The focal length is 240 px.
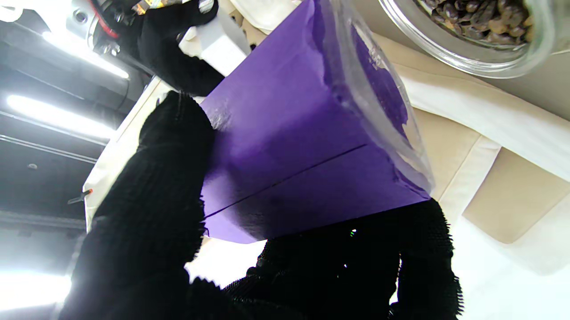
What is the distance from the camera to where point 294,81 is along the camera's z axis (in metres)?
0.067

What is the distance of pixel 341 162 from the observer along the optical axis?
0.236 feet

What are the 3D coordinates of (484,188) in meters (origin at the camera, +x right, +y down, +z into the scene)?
(0.297, 0.027, 0.349)

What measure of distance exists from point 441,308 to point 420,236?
0.093 feet

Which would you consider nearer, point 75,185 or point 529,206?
point 529,206

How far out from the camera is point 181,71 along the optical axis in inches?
10.15

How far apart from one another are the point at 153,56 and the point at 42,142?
3396 millimetres

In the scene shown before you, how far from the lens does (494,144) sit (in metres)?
0.360

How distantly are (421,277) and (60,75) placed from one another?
400.8 centimetres

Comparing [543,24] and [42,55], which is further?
[42,55]

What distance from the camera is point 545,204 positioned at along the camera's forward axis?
305 mm

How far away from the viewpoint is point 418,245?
0.105m

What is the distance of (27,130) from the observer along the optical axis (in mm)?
2495

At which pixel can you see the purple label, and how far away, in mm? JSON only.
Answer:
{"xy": [285, 146], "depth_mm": 71}

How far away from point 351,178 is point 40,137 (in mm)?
3628

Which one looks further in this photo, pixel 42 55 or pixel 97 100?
pixel 97 100

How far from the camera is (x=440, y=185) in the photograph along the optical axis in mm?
382

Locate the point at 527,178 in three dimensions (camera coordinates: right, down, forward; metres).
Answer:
(0.337, 0.011, 0.324)
